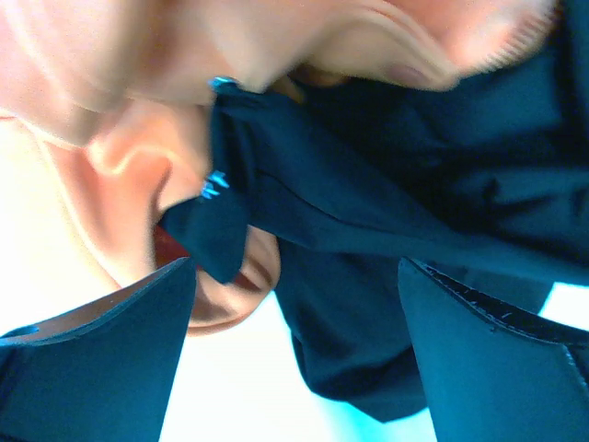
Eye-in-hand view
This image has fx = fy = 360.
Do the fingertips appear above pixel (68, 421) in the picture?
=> Yes
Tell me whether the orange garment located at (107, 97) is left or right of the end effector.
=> Left
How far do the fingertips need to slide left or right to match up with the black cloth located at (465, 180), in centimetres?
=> Right by 8.3 cm
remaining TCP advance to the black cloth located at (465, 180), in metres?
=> About 0.047 m
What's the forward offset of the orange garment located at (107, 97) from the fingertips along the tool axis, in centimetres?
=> About 4.4 cm
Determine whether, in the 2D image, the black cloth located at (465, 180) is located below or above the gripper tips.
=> Above
